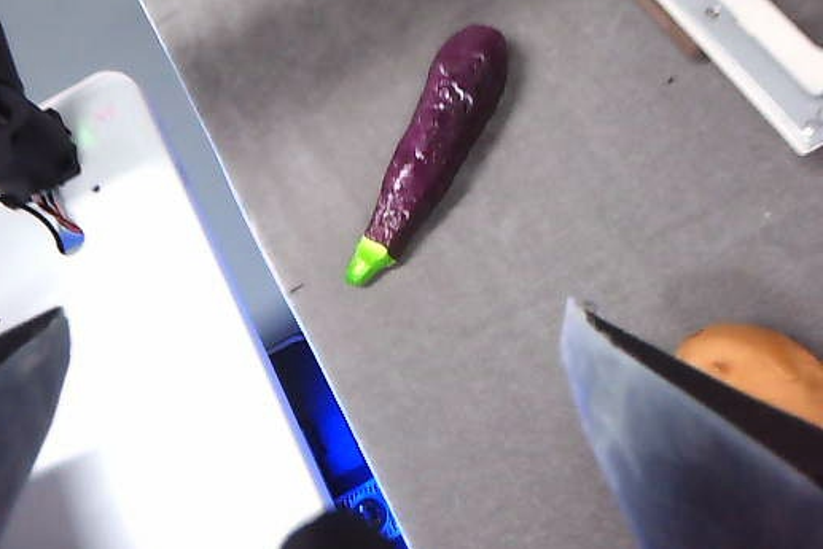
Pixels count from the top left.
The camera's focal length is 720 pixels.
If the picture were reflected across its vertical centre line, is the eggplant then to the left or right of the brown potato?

right

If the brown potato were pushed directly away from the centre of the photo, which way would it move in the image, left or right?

right

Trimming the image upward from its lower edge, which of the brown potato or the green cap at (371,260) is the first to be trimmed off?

the brown potato

